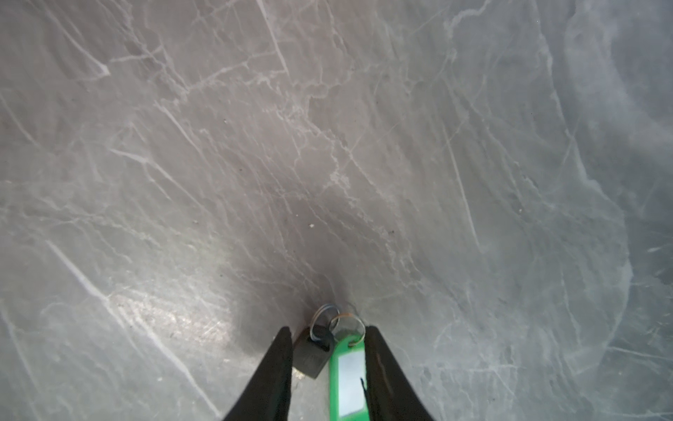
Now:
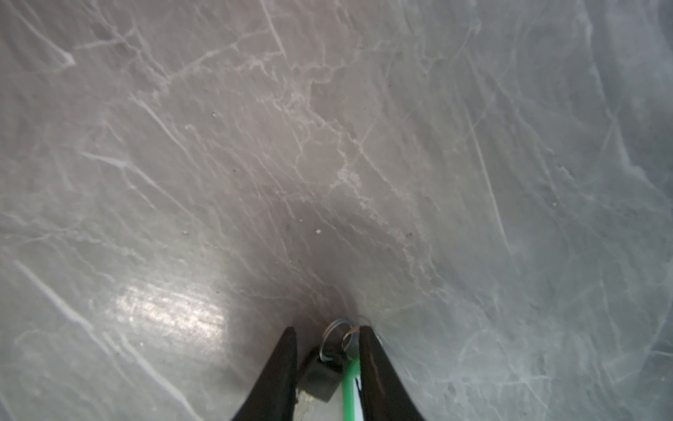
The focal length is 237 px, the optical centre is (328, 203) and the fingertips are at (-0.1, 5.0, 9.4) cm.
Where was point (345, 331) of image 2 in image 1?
[333, 316]
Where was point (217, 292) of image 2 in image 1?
[221, 275]
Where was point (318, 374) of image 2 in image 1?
[307, 352]
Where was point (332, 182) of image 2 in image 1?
[325, 183]
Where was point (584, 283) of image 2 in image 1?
[547, 282]
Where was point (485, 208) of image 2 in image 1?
[459, 212]
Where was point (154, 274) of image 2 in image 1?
[166, 257]
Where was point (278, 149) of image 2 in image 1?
[279, 153]
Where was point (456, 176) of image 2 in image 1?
[433, 183]
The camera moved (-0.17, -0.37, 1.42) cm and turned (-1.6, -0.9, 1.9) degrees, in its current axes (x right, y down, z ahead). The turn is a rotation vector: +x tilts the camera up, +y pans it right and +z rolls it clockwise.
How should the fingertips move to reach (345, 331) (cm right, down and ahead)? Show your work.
In image 1: (333, 316)
Lens distortion: small
Without the rotation = (333, 316) rotated by (1.6, 0.9, -1.9) degrees = (340, 308)
Shift in y = 308 − 331 = -23 px
Pixels from centre = 308 − 203 = 105 px
Depth = (focal length × move down − pixels from centre × move ahead) ÷ shift = (237 × (-0.37) − 105 × 1.42) ÷ (-23) = (-87.69 − 149.1) ÷ (-23) = -236.79 ÷ (-23) = 10.3 cm
Right of the camera ≈ 0.7 cm
Down from the camera ≈ 5.3 cm
Offset = (right, down, depth) − fingertips = (0.7, 5.3, 10.3) − (-0.1, 5.0, 9.4) = (0.8, 0.3, 0.9) cm
Between the fingers? maybe
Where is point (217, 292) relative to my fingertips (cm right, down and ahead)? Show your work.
In image 1: (221, 275)
Lens distortion: small
Without the rotation = (221, 275) rotated by (1.6, 0.9, -1.9) degrees = (229, 271)
Shift in y = 271 − 292 = -21 px
Pixels from centre = 271 − 203 = 68 px
Depth = (focal length × move down − pixels from centre × move ahead) ÷ shift = (237 × (-0.37) − 68 × 1.42) ÷ (-21) = (-87.69 − 96.56) ÷ (-21) = -184.25 ÷ (-21) = 8.8 cm
Right of the camera ≈ -4.1 cm
Down from the camera ≈ 3.1 cm
Offset = (right, down, depth) − fingertips = (-4.1, 3.1, 8.8) − (-0.1, 5.0, 9.4) = (-4.0, -1.9, -0.6) cm
Between the fingers? no
